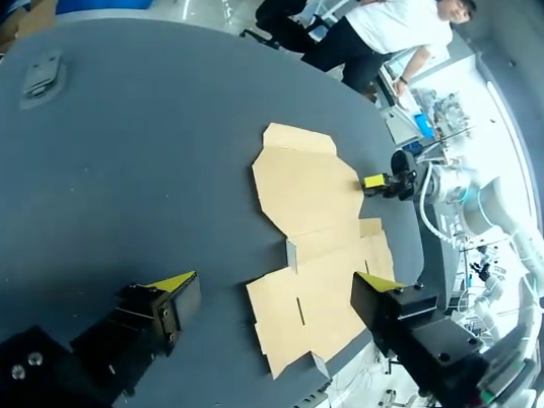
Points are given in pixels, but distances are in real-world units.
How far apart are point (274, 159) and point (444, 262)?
1.219 meters

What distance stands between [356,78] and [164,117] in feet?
4.272

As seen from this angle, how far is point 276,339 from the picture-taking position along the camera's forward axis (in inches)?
9.17

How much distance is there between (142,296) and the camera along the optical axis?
2.62 inches

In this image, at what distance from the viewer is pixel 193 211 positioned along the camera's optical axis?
22.7cm

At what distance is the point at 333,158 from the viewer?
41.3cm

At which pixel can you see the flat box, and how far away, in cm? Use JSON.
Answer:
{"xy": [307, 190], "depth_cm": 33.9}

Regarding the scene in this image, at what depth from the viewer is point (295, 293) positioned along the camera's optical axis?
277mm

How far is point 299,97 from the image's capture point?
0.412m

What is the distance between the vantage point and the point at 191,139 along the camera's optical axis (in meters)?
0.247

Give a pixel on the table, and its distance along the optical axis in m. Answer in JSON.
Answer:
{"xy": [145, 154], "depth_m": 0.208}

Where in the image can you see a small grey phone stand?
(44,75)

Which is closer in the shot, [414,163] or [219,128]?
[219,128]

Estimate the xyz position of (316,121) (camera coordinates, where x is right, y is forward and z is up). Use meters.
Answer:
(0.092, 0.419, 0.174)

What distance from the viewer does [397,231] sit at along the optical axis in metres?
0.525

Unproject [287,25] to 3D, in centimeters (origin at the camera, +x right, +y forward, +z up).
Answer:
(11.7, 123.6, 139.0)

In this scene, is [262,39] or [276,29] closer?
[276,29]

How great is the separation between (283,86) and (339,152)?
0.605ft

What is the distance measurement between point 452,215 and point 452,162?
2.739m

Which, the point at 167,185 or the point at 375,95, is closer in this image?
the point at 167,185
